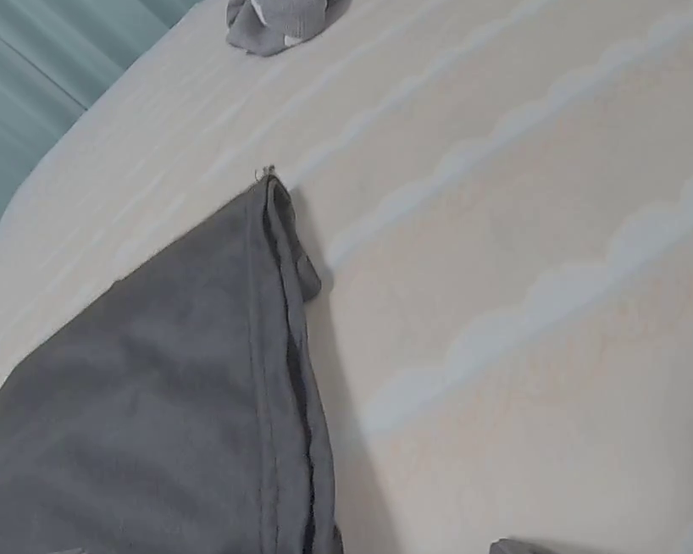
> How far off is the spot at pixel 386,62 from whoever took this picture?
25.6 cm
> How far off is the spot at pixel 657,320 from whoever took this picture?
10.4 cm
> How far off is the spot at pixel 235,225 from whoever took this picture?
20.4 cm
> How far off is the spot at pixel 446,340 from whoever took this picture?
13.5 cm
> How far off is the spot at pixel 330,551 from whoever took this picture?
10.3 cm
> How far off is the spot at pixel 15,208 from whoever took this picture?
101.8 cm
